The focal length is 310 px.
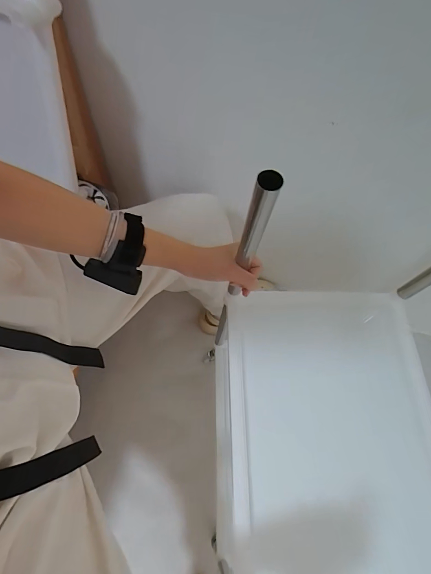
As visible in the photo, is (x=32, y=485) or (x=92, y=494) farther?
(x=92, y=494)

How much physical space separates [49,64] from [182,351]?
0.763 metres

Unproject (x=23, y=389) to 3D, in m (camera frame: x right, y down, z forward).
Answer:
(-0.206, 0.110, 0.336)

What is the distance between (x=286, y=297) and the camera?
521 millimetres

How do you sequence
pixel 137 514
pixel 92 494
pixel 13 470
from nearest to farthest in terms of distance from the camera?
pixel 13 470 → pixel 92 494 → pixel 137 514

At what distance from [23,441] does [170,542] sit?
60.0cm

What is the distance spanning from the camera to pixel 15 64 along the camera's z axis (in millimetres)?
397

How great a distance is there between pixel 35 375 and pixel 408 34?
0.584m

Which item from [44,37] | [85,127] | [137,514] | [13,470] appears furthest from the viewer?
[137,514]

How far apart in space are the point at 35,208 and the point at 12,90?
0.256 metres

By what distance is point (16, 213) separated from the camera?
0.286 meters

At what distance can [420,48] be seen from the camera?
0.385 meters

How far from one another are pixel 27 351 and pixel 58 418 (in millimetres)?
91

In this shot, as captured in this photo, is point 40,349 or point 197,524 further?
point 197,524

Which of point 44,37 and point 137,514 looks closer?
point 44,37

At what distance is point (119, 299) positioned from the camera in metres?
0.494

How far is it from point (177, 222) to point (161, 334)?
0.481 meters

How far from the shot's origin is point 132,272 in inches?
15.47

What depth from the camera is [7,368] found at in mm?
326

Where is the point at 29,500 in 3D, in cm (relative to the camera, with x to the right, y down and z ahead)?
(-20.0, 23.0, 33.8)

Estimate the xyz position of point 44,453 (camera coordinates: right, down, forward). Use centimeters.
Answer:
(-19.7, 19.2, 36.2)

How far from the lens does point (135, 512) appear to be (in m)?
0.750

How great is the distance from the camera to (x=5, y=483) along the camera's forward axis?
321mm
